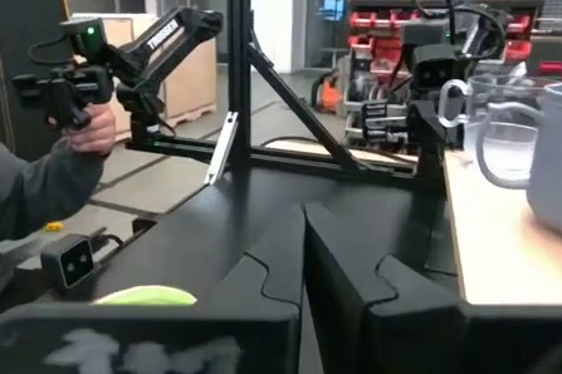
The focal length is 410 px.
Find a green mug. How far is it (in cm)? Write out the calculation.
Location: (154, 294)
Edge pixels: (107, 295), (192, 295)
Size in pixels = 192 - 107 = 85 px
True size ≈ 5.7 cm
Depth = focal length × true size / size in pixels = 410 × 5.7 / 85 = 27.5 cm
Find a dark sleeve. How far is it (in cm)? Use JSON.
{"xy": [34, 193], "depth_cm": 67.0}
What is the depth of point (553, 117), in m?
0.26
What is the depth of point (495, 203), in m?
0.32
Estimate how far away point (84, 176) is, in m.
0.68
